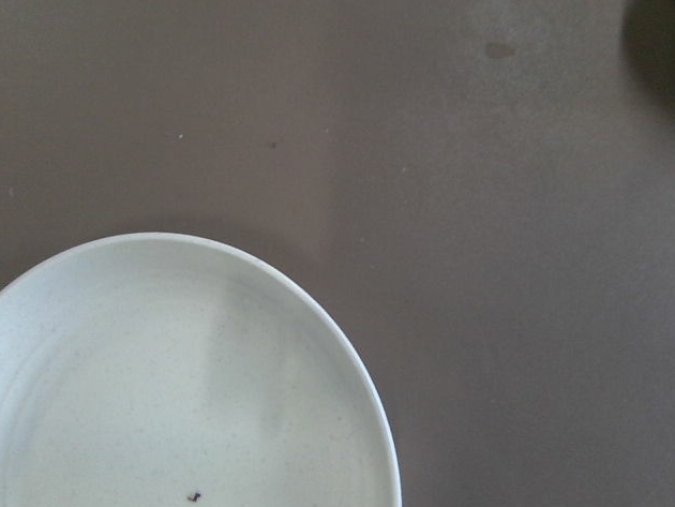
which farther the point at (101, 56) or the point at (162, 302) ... point at (101, 56)
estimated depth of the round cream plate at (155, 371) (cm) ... 22
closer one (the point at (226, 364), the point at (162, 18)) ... point at (226, 364)
